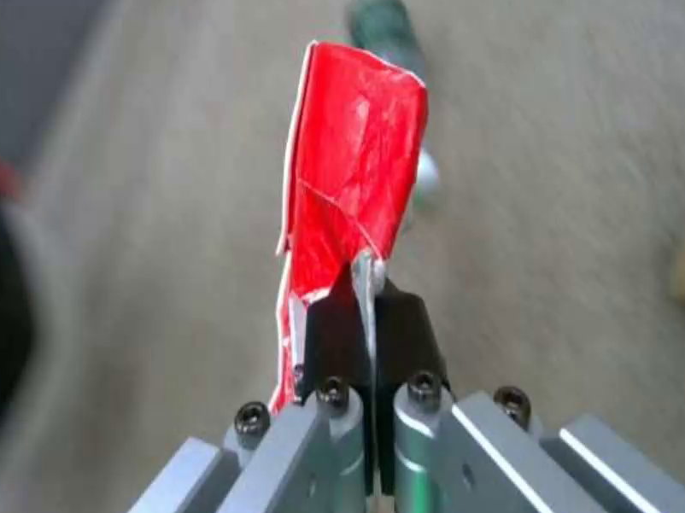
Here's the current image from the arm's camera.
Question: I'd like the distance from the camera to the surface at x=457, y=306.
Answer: About 32.8 cm.

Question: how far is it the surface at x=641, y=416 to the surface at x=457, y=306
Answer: About 12.3 cm.

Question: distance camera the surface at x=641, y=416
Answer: Roughly 25.8 cm from the viewpoint.

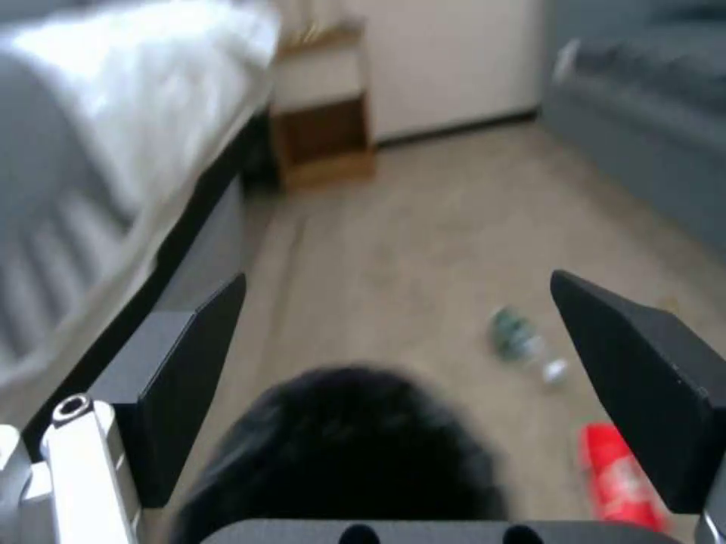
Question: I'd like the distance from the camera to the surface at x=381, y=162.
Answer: About 176.1 cm.

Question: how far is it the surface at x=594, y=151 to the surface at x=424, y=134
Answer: About 78.9 cm.

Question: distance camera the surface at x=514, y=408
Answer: Roughly 66.5 cm from the viewpoint.

